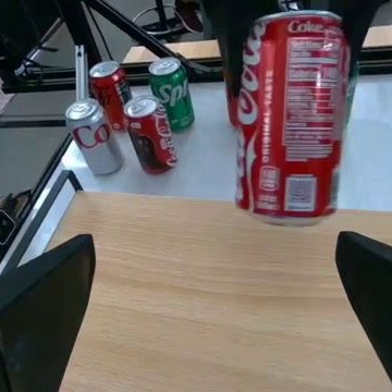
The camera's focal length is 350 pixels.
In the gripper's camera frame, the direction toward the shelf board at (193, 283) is down.
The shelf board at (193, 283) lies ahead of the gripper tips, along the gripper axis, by 15.9 cm.
